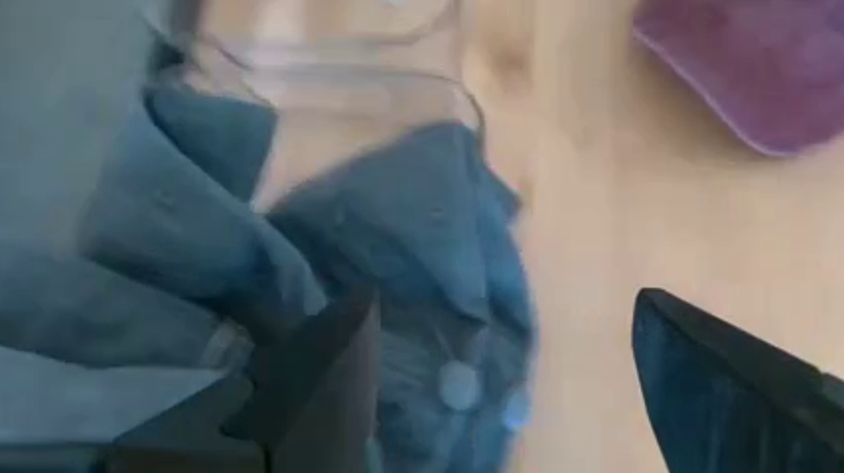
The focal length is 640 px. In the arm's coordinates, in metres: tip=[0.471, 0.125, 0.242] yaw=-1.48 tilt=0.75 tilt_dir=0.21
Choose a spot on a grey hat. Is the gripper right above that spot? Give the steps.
Grey hat: at (407, 209)
Spot straight below the gripper: (517, 421)
Error right in the picture ≈ -0.038 m
Error up in the picture ≈ 0.073 m
Picture right, in the arm's axes = (cos(yaw), sin(yaw)) = (cos(-1.48), sin(-1.48)) = (0.091, -0.996)
Picture up, in the arm's axes = (-sin(yaw), cos(yaw)) = (0.996, 0.091)
Move = error right × picture right + error up × picture up = -0.038 × (0.091, -0.996) + 0.073 × (0.996, 0.091) = (0.069, 0.044) m
New position = tip + move = (0.471, 0.125) + (0.069, 0.044) = (0.540, 0.169) m
Length of the move = √(0.069² + 0.044²) = 0.082 m
Lined up (within 0.02 m)? 0.082 ≥ 0.02, so no
